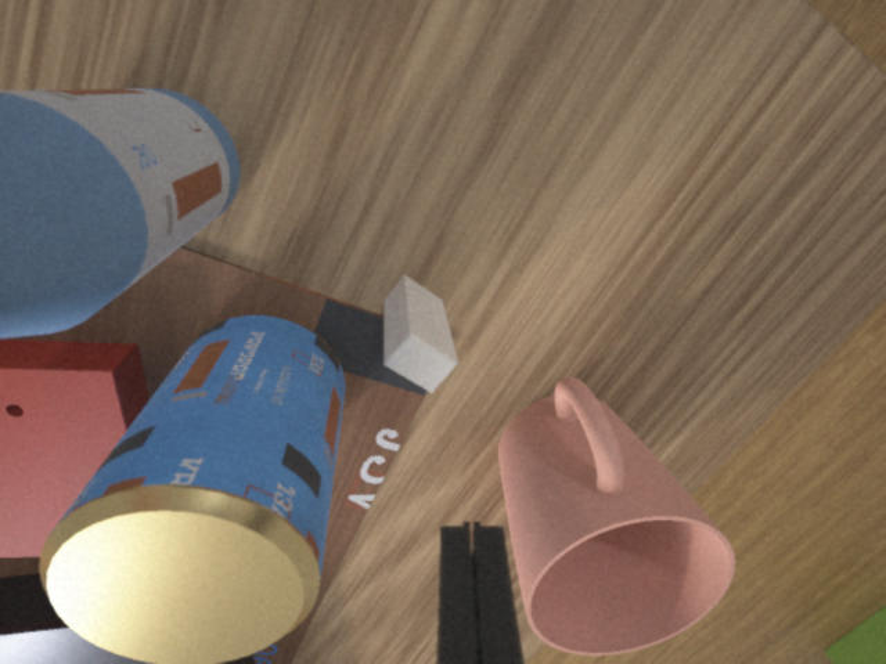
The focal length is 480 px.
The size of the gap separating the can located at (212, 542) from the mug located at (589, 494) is 3 inches.
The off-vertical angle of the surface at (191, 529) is 90 degrees.
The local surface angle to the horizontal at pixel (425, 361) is 0 degrees.
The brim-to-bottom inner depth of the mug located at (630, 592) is 3 inches.
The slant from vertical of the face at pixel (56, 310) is 23 degrees.
